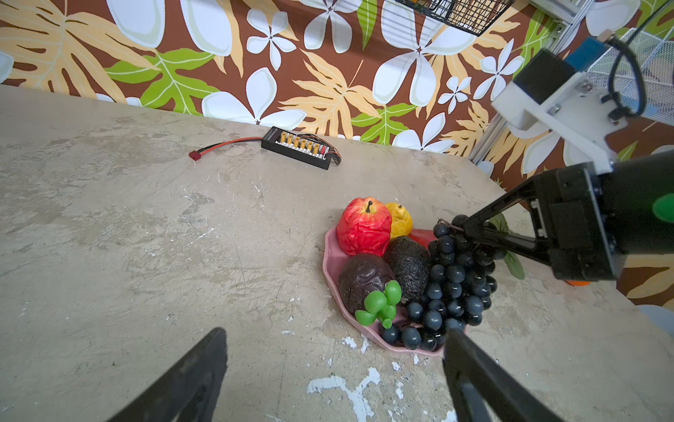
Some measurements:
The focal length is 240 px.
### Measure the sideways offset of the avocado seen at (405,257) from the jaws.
8.1 cm right

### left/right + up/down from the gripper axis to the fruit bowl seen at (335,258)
0.1 cm right / 10.1 cm down

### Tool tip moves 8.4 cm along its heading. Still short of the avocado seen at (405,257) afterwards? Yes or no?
yes

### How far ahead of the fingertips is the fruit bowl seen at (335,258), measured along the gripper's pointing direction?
roughly 18.0 cm

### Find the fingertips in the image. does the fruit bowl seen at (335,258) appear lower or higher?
higher

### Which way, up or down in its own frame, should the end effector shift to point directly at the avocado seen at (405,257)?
down

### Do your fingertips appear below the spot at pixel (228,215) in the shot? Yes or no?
yes

